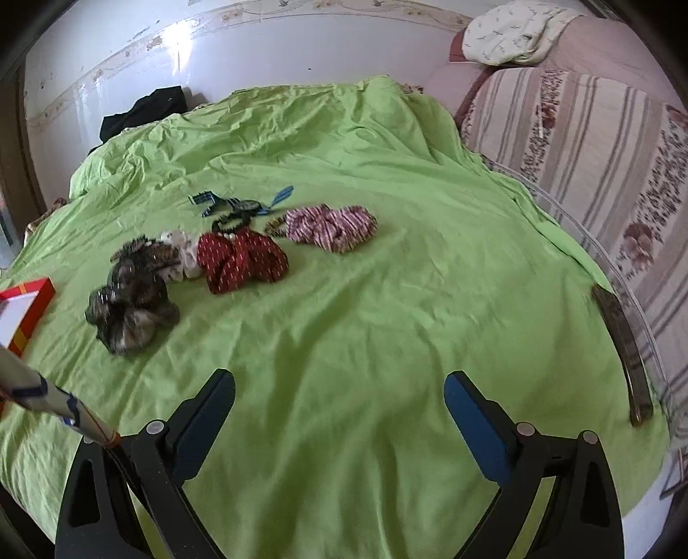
Query: The surface at (336, 145) and the surface at (301, 206): which one is nearer to the camera?
Result: surface at (301, 206)
Query: Between the surface at (301, 206) and the surface at (486, 465), how far is it in centimeters?
Result: 37.0
Query: Could you work out the distance between the surface at (437, 388) and the surface at (272, 214) in centimeters?
Result: 31.2
Query: Please report the distance between the lens and the surface at (301, 190). (Unit: centimeters)
Result: 41.0
